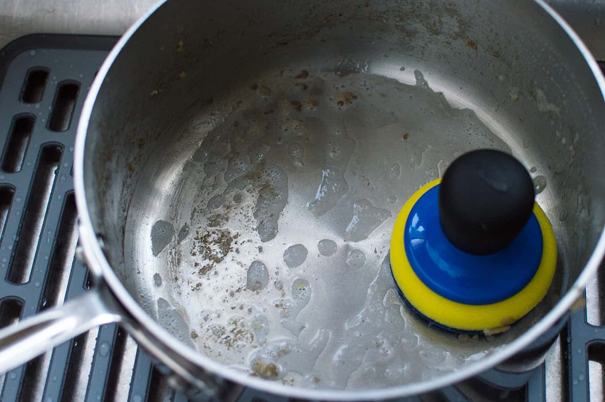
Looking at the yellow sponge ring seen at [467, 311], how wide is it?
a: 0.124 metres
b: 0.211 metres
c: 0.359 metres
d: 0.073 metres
d
